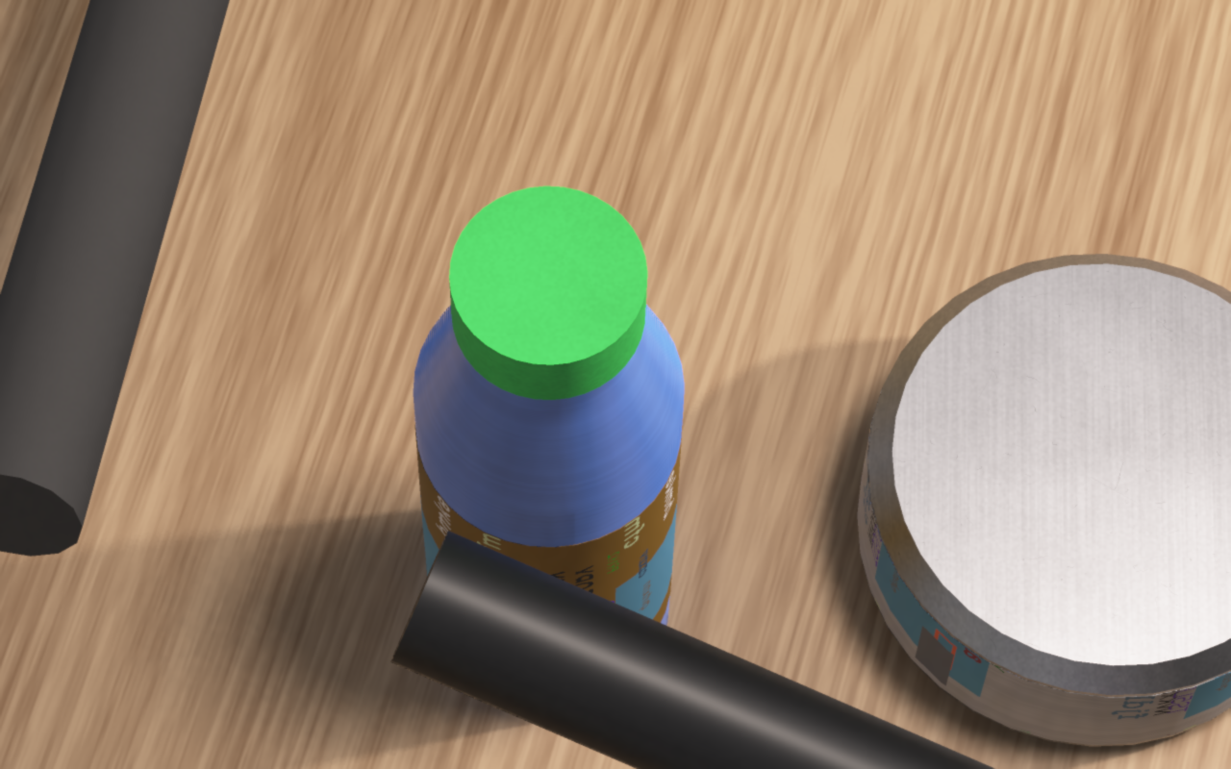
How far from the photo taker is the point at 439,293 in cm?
76.5

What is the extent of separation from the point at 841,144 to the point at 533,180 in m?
0.060

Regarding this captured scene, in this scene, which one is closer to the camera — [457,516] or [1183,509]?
[457,516]

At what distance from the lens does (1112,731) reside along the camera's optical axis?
71.8 cm

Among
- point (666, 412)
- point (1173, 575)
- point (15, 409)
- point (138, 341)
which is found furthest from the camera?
point (138, 341)

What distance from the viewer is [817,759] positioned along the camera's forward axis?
60.8cm

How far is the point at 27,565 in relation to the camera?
2.431 feet

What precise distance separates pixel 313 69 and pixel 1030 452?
0.166 m

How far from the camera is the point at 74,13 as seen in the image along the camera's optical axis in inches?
31.04

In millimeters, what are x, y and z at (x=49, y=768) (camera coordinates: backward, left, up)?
(-725, 101, -69)

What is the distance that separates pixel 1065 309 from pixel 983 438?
30mm

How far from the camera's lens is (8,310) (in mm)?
610

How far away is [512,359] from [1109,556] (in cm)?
14.6

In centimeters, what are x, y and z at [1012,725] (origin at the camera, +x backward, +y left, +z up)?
(-72.4, -7.1, -6.1)

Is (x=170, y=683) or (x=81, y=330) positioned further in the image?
(x=170, y=683)

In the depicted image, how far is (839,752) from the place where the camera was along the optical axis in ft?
1.999

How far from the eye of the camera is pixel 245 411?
754mm
